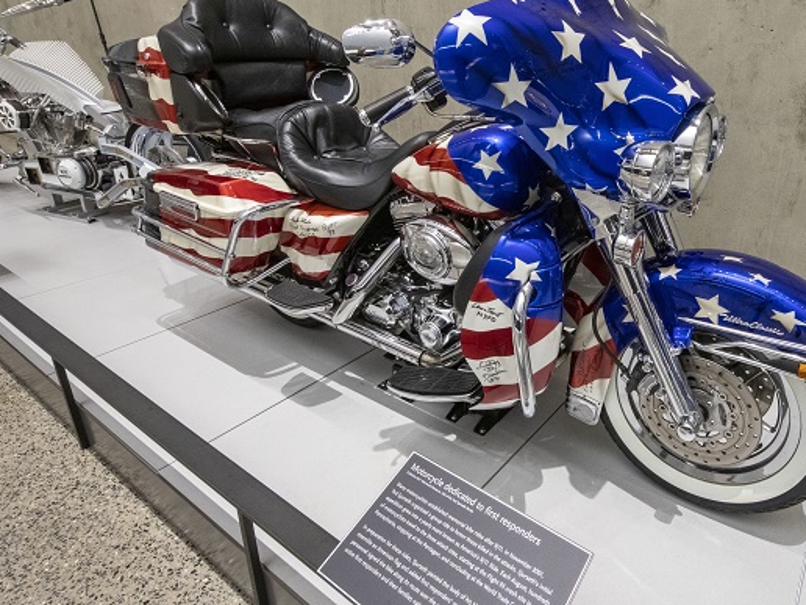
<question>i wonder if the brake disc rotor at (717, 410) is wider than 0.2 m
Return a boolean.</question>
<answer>true</answer>
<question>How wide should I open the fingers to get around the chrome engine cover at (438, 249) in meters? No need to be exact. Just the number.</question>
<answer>0.2</answer>
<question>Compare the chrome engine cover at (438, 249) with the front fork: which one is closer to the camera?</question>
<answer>front fork</answer>
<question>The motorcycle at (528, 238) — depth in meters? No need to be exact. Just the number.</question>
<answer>1.6</answer>
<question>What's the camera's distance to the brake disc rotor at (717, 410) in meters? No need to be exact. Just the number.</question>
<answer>1.7</answer>
